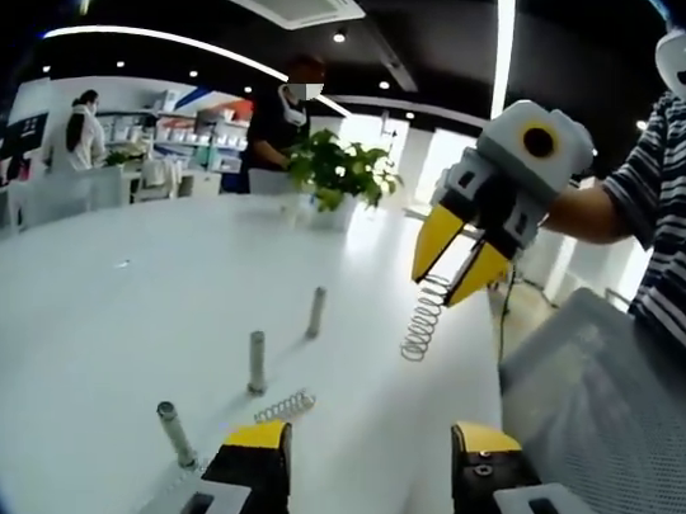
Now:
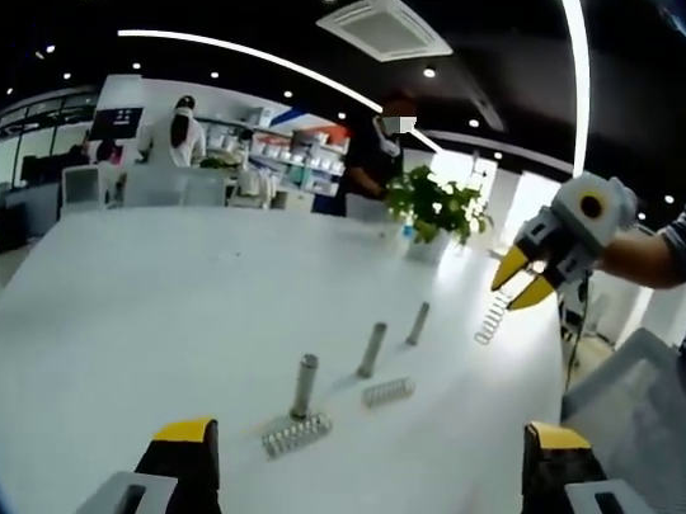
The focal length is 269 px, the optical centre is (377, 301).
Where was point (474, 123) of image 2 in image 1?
[385, 85]
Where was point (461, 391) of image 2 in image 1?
[379, 386]
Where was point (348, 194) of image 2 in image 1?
[251, 170]
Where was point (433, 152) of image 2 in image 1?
[342, 117]
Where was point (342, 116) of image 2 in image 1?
[248, 89]
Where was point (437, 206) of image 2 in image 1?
[340, 170]
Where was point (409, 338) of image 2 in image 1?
[311, 329]
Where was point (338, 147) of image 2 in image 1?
[244, 122]
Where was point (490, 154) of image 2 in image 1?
[402, 114]
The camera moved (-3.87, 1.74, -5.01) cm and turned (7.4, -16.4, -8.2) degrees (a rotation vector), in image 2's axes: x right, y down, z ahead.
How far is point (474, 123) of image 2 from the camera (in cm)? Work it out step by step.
Match in image 1: (385, 85)
Lens distortion: too large to triangulate
Depth by eye ≈ 379.6 cm
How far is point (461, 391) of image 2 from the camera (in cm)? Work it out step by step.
Match in image 1: (379, 386)
Lens distortion: too large to triangulate
Depth by eye ≈ 28.4 cm
